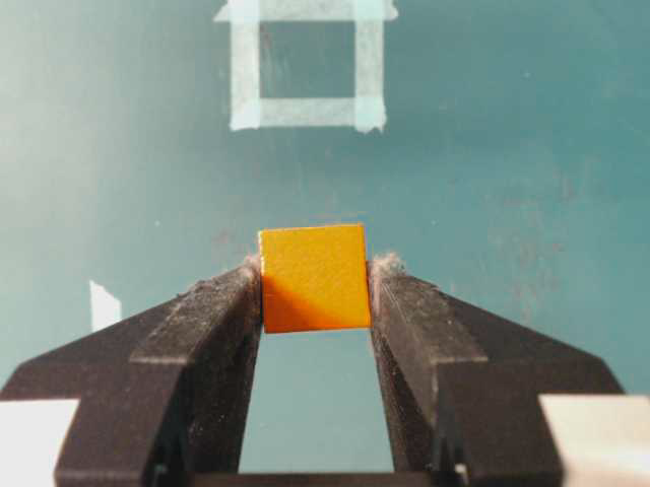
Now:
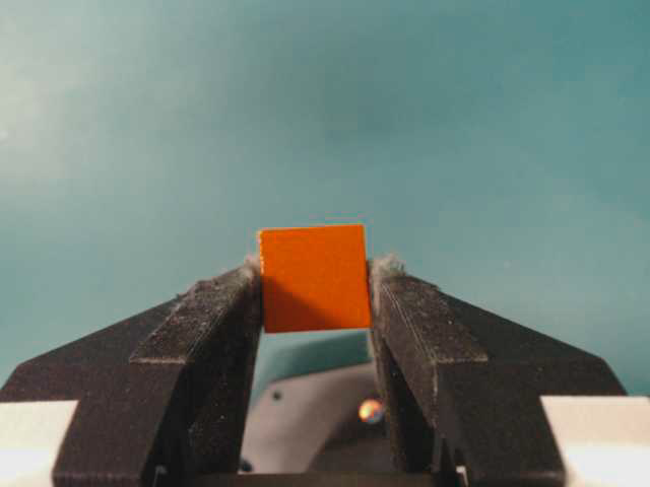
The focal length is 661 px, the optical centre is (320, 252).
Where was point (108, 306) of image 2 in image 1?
out of view
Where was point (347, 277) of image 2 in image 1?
moved
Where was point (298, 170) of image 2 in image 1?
out of view
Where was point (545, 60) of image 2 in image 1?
out of view
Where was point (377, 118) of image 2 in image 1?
out of view
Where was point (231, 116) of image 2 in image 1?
out of view
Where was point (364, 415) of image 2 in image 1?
out of view
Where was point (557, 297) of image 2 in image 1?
out of view
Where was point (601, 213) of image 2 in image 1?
out of view
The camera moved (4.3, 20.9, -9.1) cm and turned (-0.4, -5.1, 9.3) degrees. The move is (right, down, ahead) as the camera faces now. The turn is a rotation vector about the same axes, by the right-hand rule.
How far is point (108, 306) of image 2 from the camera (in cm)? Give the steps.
Match in image 1: out of view, so can't triangulate
Depth ≈ 36.1 cm
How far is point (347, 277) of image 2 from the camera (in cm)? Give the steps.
Match in image 1: it moved, so can't triangulate
Depth ≈ 15.6 cm
